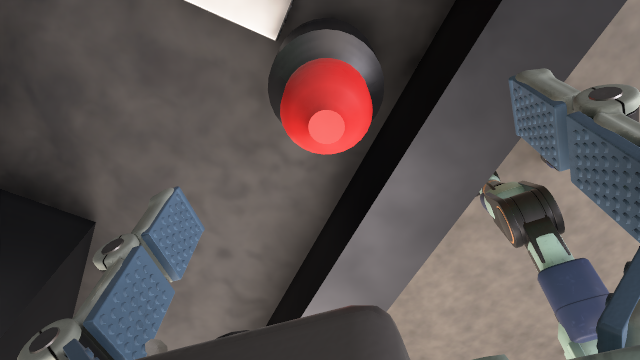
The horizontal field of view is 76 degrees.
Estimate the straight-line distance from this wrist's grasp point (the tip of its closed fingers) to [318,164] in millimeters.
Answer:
121

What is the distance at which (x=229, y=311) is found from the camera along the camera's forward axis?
1.197 feet

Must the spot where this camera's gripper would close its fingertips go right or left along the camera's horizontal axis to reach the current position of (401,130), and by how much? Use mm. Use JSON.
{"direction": "right", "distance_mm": 38}

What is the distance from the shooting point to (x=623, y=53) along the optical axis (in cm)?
110.0

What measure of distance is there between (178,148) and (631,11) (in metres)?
1.238

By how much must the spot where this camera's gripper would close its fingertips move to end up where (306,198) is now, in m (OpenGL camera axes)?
(-0.019, -0.022, -0.134)

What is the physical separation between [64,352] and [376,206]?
6.52 inches

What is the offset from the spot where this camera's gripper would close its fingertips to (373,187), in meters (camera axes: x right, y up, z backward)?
(0.023, -0.013, -0.075)

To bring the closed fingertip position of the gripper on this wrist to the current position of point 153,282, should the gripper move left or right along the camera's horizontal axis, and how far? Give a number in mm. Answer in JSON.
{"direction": "left", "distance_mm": 67}

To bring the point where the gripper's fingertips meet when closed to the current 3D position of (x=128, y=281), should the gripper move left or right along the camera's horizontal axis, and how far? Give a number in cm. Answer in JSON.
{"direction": "left", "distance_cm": 7.0}

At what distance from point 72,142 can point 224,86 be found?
0.382 ft

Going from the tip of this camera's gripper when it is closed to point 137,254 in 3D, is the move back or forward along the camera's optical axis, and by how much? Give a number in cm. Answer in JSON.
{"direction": "back", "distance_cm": 3.2}

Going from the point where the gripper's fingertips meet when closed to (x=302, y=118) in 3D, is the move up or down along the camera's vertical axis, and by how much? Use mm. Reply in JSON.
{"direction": "up", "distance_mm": 19}

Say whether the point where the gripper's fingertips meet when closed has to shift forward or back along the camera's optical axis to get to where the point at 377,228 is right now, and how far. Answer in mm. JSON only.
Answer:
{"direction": "forward", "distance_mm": 74}

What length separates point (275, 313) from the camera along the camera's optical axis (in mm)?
357

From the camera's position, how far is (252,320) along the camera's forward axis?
14.58 inches

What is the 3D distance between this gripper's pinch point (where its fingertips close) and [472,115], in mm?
82

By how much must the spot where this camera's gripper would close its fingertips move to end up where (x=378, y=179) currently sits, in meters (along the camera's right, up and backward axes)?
(0.026, -0.008, -0.072)

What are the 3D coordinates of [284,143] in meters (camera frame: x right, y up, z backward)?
(-0.024, 0.025, -0.285)

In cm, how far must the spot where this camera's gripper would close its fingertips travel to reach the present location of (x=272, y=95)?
7.5
